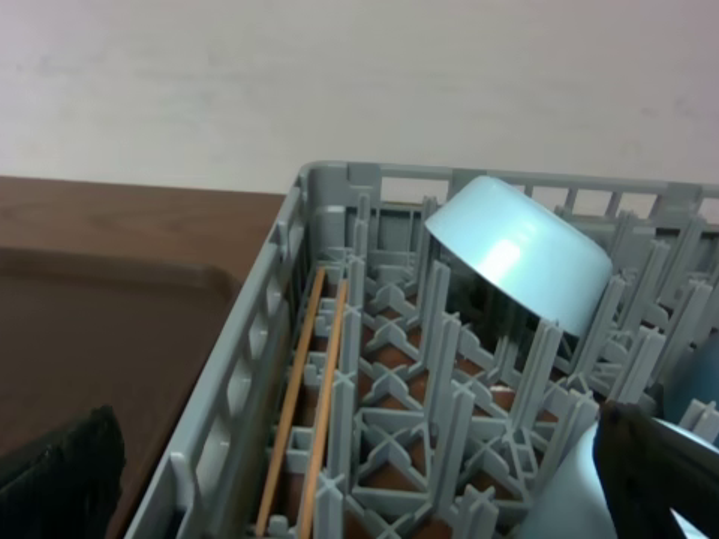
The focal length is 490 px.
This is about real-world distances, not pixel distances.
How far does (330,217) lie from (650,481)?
15.31 inches

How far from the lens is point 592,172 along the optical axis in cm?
58.6

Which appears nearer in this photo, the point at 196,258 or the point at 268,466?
the point at 268,466

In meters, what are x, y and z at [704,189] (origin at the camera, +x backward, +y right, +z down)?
(-0.427, 0.300, -0.070)

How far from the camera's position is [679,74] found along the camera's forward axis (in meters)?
0.528

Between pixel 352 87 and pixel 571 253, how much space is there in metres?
0.377

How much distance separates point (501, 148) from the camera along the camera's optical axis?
581 millimetres

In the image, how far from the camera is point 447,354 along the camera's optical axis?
0.272 metres

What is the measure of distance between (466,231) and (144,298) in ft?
0.927

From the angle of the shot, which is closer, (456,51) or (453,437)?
(453,437)

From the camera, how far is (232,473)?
0.696 ft

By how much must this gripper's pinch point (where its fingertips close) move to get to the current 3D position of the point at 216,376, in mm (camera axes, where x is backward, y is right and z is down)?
(-106, -57, 10)

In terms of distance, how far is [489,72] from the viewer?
54.0cm

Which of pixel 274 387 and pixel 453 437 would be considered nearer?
pixel 453 437

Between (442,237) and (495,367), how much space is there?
0.379 ft

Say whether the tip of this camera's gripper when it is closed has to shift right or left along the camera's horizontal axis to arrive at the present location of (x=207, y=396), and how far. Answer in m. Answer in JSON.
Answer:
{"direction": "left", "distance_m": 0.058}

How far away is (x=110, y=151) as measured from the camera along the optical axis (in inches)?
24.24

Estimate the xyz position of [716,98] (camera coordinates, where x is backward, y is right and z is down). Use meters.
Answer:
(-0.537, 0.391, -0.188)

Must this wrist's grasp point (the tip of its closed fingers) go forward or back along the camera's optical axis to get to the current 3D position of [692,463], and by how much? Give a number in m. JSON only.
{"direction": "back", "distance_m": 0.024}

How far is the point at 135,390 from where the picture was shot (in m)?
0.320

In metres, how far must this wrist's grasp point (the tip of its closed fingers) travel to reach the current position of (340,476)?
0.161

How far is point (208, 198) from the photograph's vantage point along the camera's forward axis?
606 millimetres

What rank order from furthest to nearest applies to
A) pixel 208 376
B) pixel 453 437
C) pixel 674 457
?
pixel 453 437 → pixel 208 376 → pixel 674 457

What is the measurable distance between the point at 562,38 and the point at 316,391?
0.454 m

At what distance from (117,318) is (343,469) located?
243mm

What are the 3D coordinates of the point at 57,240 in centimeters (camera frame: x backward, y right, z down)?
(-49.4, -31.4, -3.0)

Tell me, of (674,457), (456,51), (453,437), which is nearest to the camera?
(674,457)
